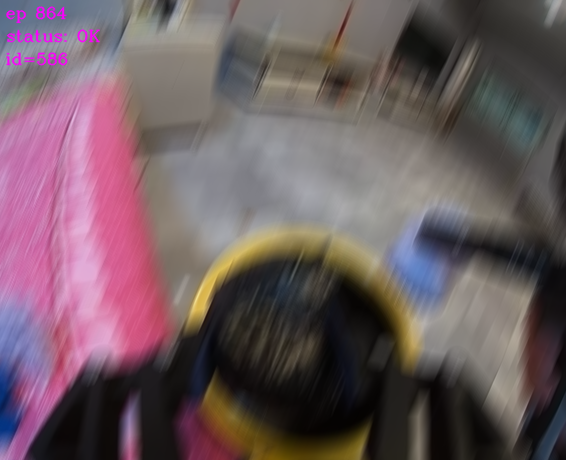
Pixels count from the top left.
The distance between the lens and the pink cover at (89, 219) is 20.9 cm.
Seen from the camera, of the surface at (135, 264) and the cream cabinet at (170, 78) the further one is the cream cabinet at (170, 78).
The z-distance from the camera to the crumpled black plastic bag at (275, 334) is 8.6 cm.
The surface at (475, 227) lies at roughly 155.5 cm from the camera.
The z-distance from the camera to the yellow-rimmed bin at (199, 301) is 22.6 cm.
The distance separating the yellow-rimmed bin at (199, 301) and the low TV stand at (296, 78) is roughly 196.9 cm.
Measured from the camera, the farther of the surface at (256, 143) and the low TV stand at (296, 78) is the low TV stand at (296, 78).
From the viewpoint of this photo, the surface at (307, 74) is 175.7 cm away.
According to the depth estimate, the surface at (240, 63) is 177.0 cm from the camera.
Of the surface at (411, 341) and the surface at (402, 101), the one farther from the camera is the surface at (402, 101).
